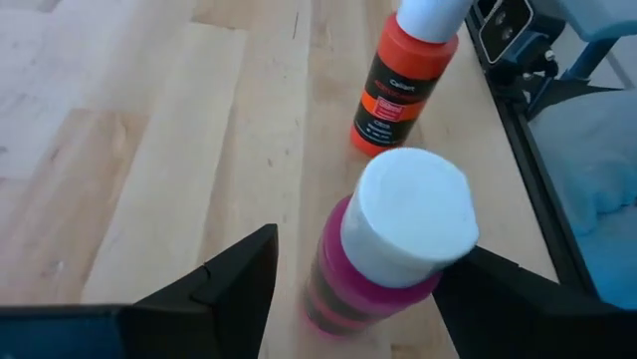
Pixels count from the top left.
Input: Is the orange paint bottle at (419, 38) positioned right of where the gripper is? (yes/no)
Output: yes
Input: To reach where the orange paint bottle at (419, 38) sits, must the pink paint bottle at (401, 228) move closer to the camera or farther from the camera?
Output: farther
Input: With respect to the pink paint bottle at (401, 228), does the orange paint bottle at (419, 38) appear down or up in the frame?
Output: up
